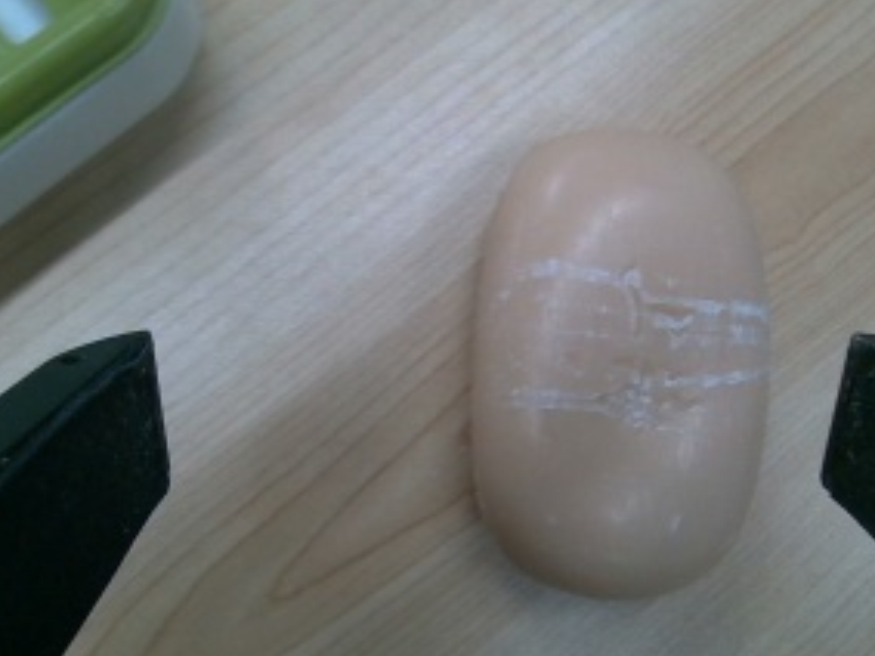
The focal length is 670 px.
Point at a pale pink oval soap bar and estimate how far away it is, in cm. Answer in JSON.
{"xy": [623, 351], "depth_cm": 12.3}
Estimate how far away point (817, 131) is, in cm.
15.9
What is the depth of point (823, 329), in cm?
15.5
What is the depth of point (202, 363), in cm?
14.1
